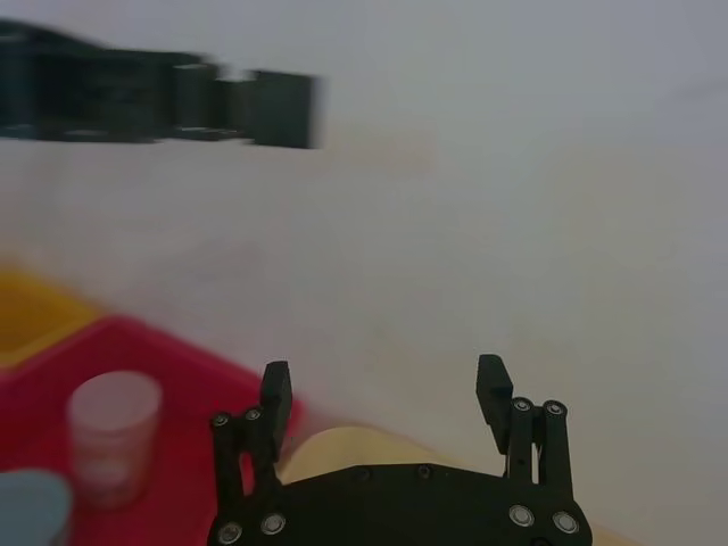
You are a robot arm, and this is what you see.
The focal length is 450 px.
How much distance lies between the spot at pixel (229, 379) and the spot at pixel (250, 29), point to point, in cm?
I get 23.8 centimetres.

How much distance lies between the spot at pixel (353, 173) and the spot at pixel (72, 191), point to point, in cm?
I get 22.9 centimetres.

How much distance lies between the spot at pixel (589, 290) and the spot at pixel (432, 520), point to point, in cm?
I get 19.8 centimetres.

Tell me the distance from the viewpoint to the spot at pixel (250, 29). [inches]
10.2 inches, roughly.

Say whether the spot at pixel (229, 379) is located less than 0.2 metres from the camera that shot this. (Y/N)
N

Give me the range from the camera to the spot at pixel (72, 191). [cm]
Estimated at 34.2 centimetres.

